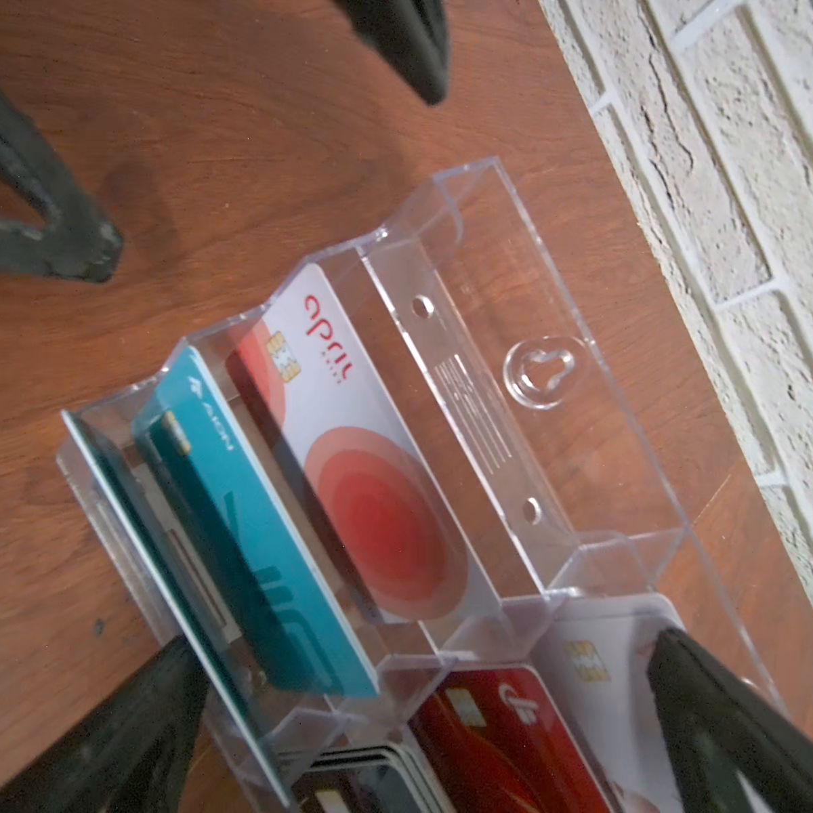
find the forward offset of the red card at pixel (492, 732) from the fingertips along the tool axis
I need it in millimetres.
approx. 8 millimetres

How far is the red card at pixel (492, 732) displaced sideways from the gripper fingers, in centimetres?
1.8 centimetres right

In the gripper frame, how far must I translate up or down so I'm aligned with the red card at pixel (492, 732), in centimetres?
4.0 centimetres down

